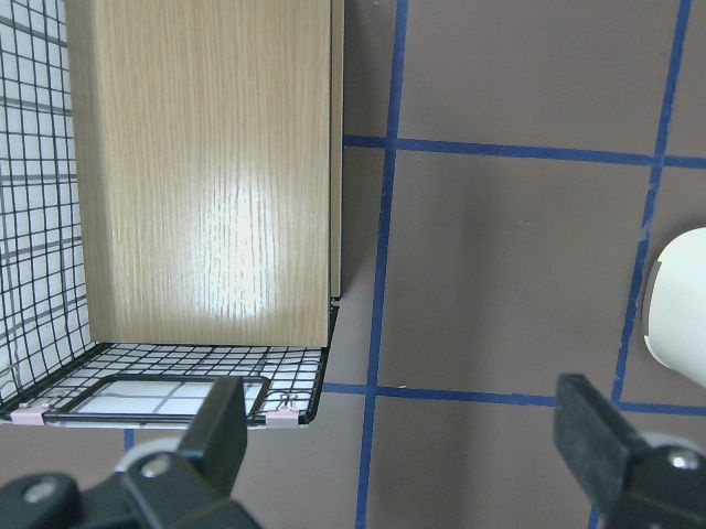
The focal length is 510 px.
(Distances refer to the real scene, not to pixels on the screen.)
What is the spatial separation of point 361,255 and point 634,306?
0.26 metres

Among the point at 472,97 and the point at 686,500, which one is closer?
the point at 686,500

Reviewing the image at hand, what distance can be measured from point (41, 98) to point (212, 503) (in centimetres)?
41.9

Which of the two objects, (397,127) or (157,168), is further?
(397,127)

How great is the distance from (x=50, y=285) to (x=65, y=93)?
0.16m

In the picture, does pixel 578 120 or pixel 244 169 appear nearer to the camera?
pixel 244 169

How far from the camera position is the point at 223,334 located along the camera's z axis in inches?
17.27

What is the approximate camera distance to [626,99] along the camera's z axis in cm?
45.9

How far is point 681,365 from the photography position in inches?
17.48

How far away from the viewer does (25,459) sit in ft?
1.66

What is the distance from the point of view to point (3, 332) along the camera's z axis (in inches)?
14.85

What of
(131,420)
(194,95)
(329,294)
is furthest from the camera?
(329,294)

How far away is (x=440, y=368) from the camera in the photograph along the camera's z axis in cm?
48.9

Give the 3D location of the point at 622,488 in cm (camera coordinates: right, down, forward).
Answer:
(5.4, 4.6, 10.3)

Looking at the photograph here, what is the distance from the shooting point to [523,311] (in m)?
0.48

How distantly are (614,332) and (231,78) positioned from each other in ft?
1.35

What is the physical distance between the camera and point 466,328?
1.588 feet

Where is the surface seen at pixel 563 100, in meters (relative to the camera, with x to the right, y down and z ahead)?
(0.185, -0.147, 0.460)

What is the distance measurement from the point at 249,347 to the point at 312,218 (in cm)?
12.8

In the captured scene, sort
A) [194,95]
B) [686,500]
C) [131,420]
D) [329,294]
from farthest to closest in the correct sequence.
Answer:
[329,294] > [194,95] > [131,420] > [686,500]

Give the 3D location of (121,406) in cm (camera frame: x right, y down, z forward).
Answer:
(-16.3, 9.8, 35.1)

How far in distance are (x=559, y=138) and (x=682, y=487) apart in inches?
16.53

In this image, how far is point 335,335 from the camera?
18.93 inches
